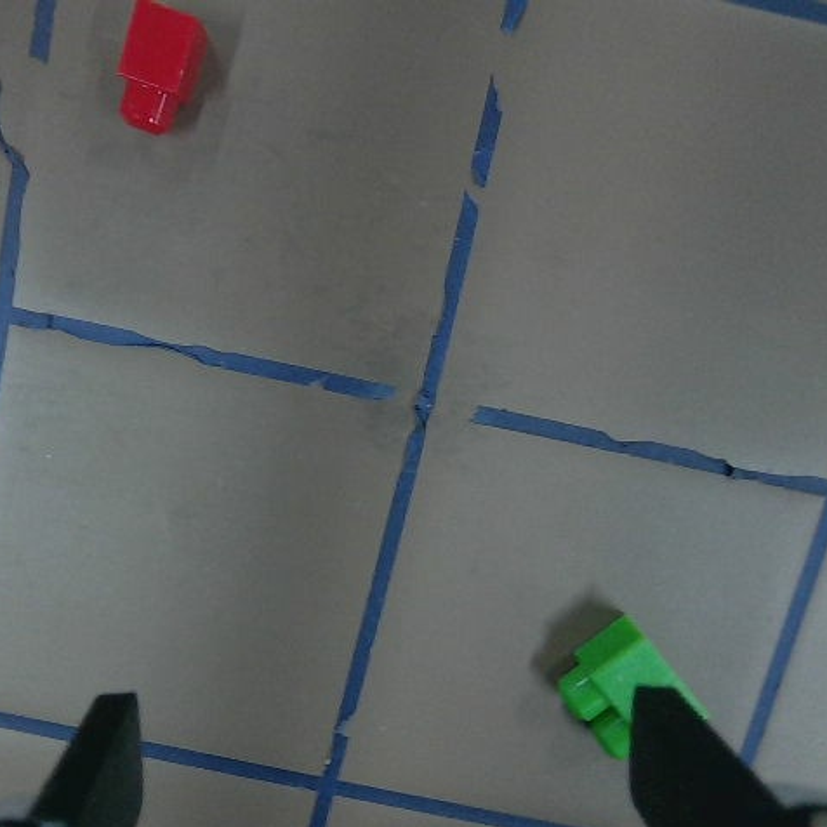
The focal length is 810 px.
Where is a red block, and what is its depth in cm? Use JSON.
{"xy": [165, 44], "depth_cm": 38.8}
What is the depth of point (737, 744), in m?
0.480
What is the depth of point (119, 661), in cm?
47.5
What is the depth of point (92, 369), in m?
0.447
